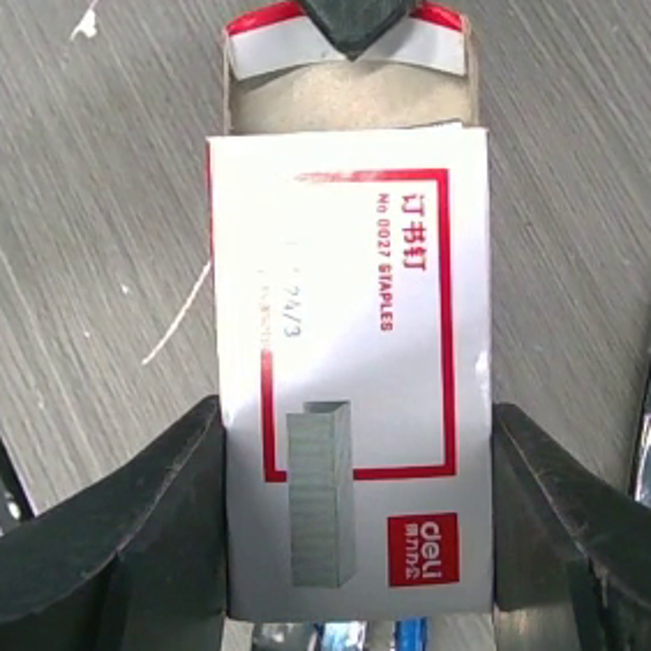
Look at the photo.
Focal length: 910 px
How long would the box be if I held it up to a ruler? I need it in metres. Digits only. 0.078
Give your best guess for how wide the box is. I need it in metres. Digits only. 0.037
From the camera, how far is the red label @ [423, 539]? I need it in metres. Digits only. 0.125
